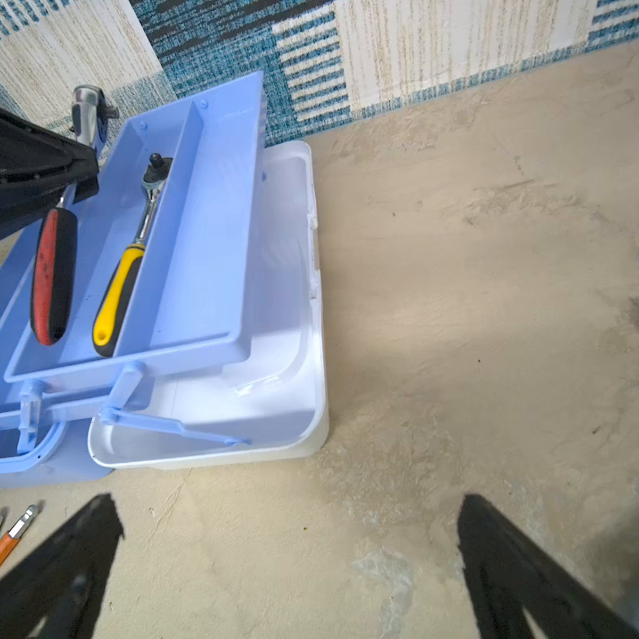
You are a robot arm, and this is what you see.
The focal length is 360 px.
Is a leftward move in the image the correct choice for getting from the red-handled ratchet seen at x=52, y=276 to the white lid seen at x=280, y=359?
no

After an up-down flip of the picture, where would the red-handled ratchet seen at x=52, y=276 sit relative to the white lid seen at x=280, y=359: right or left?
left

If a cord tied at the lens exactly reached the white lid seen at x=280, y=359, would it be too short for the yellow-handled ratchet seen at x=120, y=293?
no

